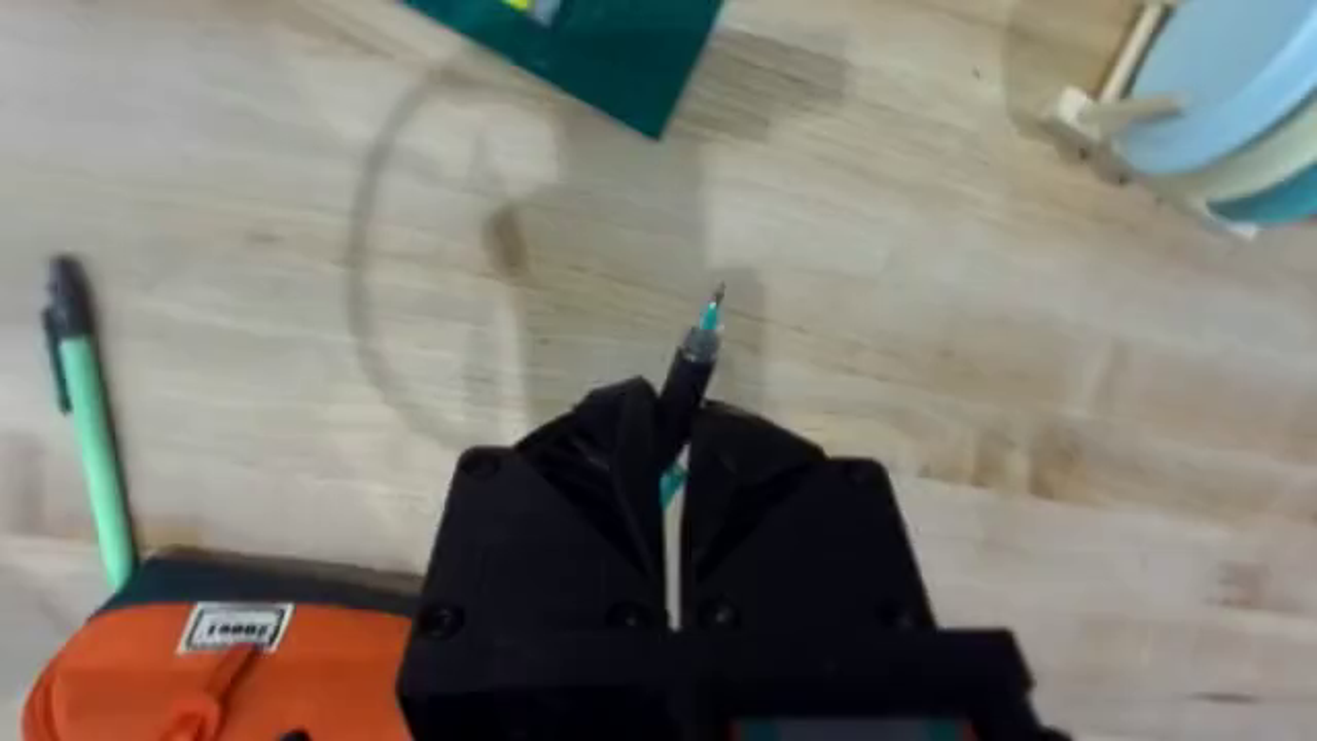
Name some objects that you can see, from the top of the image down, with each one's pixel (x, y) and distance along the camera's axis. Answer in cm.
1. teal plate: [630, 60]; 31.4 cm
2. blue plate: [1237, 68]; 27.2 cm
3. wooden rack: [1083, 126]; 33.9 cm
4. green pen: [68, 324]; 29.6 cm
5. orange pencil case: [196, 647]; 28.3 cm

